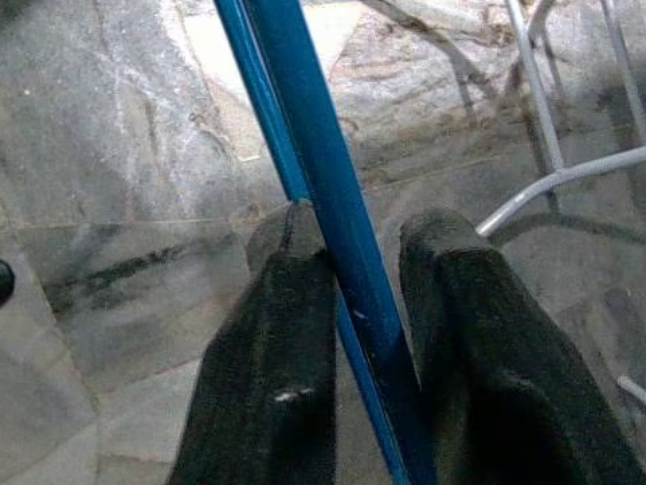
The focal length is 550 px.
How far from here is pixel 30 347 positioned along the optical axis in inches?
26.53

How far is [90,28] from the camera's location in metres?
0.696

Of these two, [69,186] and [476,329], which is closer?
[476,329]

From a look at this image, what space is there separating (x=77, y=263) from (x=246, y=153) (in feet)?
0.862

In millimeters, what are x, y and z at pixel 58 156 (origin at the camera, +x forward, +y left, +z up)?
(681, 333, 108)

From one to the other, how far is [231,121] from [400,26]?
0.334 m

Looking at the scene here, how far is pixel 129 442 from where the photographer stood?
2.354 ft

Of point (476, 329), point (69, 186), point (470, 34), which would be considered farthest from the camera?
point (470, 34)

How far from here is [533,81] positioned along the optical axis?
0.793 meters

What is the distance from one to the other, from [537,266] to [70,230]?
0.740 m

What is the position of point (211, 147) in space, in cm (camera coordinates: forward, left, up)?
(74.6, 15.3, 13.1)

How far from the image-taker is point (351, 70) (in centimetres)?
83.2

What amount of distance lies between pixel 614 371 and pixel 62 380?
0.914 m

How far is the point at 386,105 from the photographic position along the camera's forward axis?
0.855 metres

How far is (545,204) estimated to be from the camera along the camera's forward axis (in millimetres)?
962

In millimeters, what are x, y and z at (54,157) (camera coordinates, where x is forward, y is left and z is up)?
(680, 337, 106)

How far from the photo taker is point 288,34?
7.2cm

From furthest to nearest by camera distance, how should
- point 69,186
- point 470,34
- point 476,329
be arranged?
point 470,34 → point 69,186 → point 476,329

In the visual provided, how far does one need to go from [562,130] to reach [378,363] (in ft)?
3.325

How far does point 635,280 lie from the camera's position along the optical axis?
3.393ft

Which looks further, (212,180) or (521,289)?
(212,180)

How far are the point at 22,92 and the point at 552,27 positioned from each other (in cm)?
88.3
